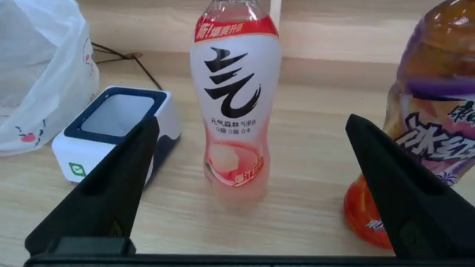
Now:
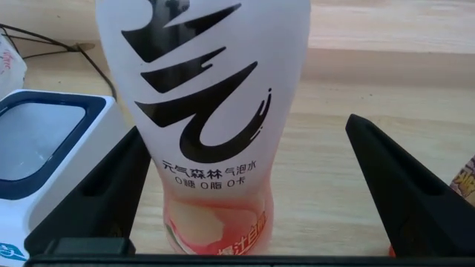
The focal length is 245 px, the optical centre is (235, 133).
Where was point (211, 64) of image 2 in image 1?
[236, 74]
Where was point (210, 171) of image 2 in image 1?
[233, 123]
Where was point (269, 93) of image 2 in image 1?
[260, 86]
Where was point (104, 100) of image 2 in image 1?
[165, 94]
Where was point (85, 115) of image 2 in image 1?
[154, 102]
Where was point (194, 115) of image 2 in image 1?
[228, 94]
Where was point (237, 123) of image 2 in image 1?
[245, 98]
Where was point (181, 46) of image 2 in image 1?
[226, 68]
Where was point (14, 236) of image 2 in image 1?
hidden
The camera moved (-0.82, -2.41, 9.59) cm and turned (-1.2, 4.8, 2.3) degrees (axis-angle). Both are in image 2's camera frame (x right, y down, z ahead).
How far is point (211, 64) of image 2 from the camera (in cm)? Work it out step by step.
Match in image 1: (236, 74)
Lens distortion: small
With the camera's turn undone = (236, 74) rotated by (1.2, -4.8, -2.3) degrees = (213, 69)
Parallax in y = 69 - 64 = 5 px, too small to triangulate
Estimated depth ≈ 5.5 cm
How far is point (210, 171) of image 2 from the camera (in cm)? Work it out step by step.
Match in image 1: (233, 123)
Lens distortion: small
With the camera's turn undone = (233, 123) rotated by (1.2, -4.8, -2.3) degrees = (212, 118)
Parallax in y = 118 - 171 = -53 px
Pixels from centre = 118 - 133 = -15 px
Depth = (focal length * move down - pixels from centre * move ahead) / parallax = (245 * (-2.41) - (-15) * 9.59) / (-53) = (-590.45 - (-143.85)) / (-53) = -446.6 / (-53) = 8.4 cm
